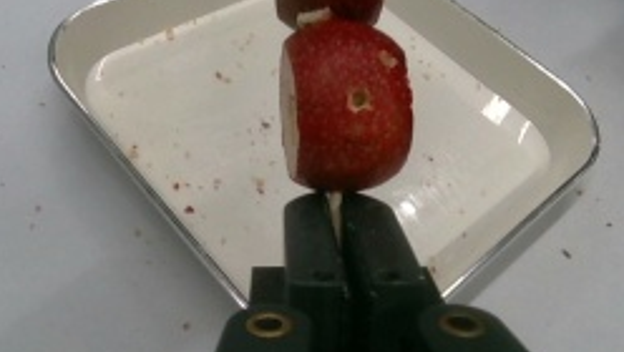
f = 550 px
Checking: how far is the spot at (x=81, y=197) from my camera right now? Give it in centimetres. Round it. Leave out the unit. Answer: 16
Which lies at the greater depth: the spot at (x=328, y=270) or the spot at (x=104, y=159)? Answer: spot at (x=104, y=159)
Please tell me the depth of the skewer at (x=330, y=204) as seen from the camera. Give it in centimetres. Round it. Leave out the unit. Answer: 9
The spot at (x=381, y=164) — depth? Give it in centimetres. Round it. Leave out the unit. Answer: 9
